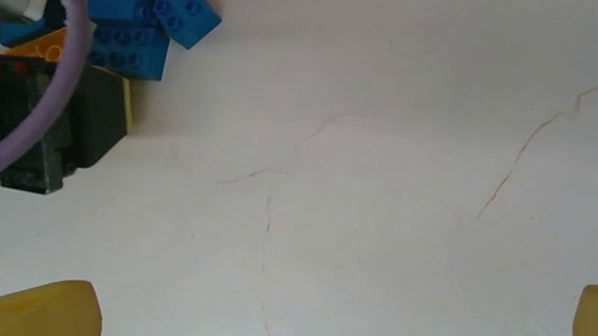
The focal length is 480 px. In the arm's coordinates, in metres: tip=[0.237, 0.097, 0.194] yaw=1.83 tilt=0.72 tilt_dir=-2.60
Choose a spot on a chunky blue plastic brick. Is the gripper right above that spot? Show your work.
Chunky blue plastic brick: pixel (187, 15)
Where the gripper would land: (414, 266)
Gap right in the image: about -0.138 m
Gap up in the image: about 0.157 m
Image right, in the arm's axes = (cos(yaw), sin(yaw)) = (cos(1.83), sin(1.83)) = (-0.256, 0.967)
Image up, in the arm's axes = (-sin(yaw), cos(yaw)) = (-0.967, -0.256)
Move = gap right * image right + gap up * image up = -0.138 * (-0.256, 0.967) + 0.157 * (-0.967, -0.256) = (-0.116, -0.174) m
New position = tip + move = (0.237, 0.097) + (-0.116, -0.174) = (0.121, -0.077) m
Length of the move = sqrt((-0.116)^2 + (-0.174)^2) = 0.209 m
Lined up (within 0.02 m)? 0.209 >= 0.02, so no
